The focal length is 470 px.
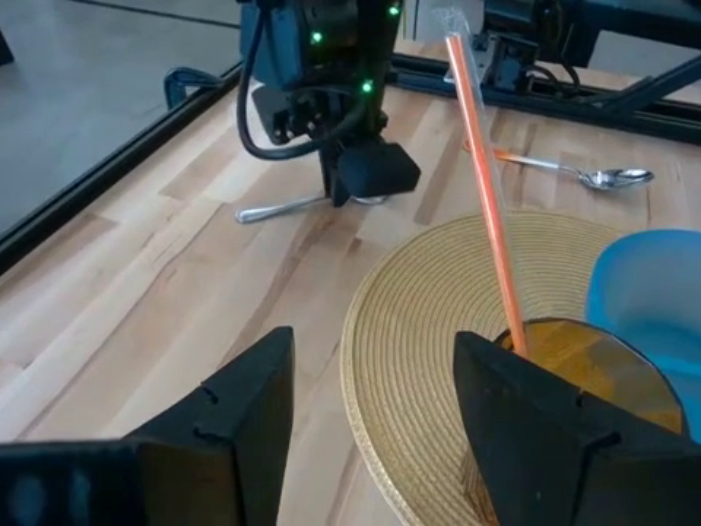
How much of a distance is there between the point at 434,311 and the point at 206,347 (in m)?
0.186

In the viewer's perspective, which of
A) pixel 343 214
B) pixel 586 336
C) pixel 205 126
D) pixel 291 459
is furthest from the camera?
pixel 205 126

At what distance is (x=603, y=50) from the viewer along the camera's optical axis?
87.0 centimetres

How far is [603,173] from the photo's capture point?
1.725 feet

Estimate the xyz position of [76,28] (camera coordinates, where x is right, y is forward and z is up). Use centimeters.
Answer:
(-187.5, 316.9, 160.4)

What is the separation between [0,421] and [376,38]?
1.250 ft

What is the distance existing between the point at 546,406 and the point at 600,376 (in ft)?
0.652

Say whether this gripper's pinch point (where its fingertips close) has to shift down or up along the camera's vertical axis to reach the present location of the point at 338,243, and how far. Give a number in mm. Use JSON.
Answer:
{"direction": "up", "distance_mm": 39}

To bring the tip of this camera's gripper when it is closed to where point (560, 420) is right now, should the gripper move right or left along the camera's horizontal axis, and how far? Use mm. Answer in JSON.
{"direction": "right", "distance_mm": 22}

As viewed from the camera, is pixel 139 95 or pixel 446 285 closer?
pixel 446 285

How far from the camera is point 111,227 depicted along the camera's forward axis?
45.8 cm

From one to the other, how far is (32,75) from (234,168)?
284.7 cm

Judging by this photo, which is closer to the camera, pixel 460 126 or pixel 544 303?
pixel 544 303

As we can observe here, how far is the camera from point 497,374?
0.084m

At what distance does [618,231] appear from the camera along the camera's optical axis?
1.556ft

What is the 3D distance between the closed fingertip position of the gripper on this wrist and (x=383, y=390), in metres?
0.243

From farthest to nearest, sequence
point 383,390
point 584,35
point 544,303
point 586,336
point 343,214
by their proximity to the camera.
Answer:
point 584,35
point 343,214
point 544,303
point 383,390
point 586,336

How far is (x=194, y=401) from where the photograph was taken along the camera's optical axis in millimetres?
69

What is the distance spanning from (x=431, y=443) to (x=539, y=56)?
54.3 centimetres

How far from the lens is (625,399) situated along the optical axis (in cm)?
23.1

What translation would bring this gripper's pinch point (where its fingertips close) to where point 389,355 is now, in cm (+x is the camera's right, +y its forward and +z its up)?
(2.2, 25.3, -5.1)

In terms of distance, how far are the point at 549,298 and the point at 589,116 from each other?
0.329 metres

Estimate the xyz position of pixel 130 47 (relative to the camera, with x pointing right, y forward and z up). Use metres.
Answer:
(-1.401, 2.965, 1.371)

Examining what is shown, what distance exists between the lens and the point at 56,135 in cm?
219.0

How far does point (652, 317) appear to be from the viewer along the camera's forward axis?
38.8cm

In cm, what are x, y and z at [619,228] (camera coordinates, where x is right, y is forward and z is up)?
(27.1, 48.2, 3.4)
